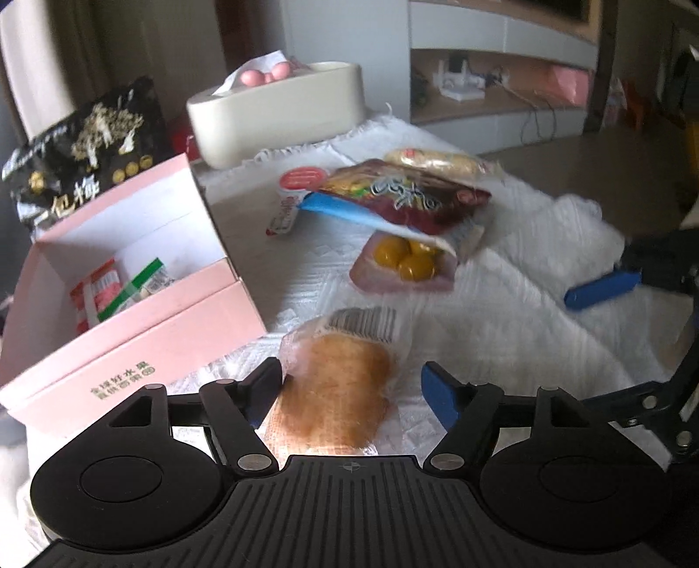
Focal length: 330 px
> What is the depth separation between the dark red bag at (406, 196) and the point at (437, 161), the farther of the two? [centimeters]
9.1 cm
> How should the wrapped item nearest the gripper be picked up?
Gently, without squashing it
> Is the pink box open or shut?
Open
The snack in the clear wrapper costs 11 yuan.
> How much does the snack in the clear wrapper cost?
11 yuan
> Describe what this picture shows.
A black gripper is over a table with a white cloth that holds wrapped snacks, a pink box and a tissue box, with a shelf unit in the background.
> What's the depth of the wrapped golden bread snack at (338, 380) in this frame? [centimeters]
12.3 cm
